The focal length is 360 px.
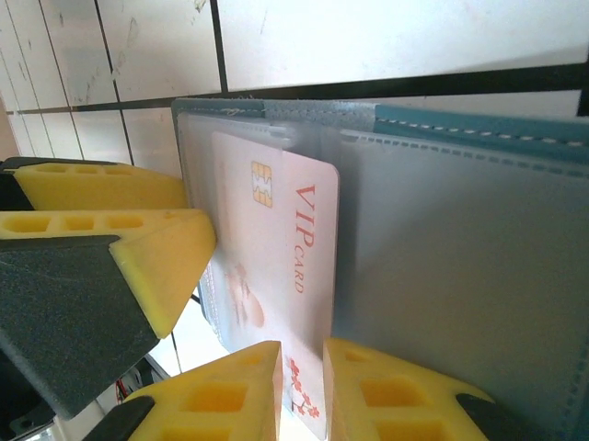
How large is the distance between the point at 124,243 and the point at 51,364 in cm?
3.8

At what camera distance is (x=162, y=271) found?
4.17 inches

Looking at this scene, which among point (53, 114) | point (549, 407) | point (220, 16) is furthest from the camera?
point (53, 114)

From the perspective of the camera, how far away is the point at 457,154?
6.4cm

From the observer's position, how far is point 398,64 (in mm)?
76

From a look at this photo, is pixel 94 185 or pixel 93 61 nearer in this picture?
pixel 94 185

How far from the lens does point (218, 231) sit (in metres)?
0.130

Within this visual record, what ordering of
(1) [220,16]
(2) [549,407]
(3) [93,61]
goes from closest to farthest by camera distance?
(2) [549,407] → (1) [220,16] → (3) [93,61]

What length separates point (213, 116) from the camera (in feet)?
0.383

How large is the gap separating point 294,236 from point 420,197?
0.035 m

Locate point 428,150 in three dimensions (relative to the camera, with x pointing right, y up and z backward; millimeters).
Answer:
(25, 14, -67)

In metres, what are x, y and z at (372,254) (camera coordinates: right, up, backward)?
(0.018, -0.007, -0.082)

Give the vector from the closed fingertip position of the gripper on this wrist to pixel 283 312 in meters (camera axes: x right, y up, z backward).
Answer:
(-0.005, 0.009, -0.013)

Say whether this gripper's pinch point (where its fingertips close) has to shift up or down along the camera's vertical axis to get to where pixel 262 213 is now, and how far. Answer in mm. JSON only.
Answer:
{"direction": "up", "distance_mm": 37}

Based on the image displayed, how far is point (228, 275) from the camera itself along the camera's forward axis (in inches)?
5.16

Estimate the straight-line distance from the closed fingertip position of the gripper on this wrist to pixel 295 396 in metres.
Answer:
0.028

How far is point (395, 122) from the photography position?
0.075 m

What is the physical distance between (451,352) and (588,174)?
41 millimetres

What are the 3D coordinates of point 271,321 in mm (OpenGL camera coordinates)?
(-7, -30, -113)

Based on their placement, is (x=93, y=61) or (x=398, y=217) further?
(x=93, y=61)

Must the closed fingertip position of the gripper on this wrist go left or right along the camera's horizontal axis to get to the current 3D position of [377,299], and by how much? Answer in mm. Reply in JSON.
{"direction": "right", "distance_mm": 17}

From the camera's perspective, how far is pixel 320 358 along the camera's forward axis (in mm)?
97

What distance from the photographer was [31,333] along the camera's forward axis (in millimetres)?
90

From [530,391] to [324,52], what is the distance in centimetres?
8.3

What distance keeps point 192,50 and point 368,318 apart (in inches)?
4.29

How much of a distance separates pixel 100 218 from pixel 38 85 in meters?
0.285
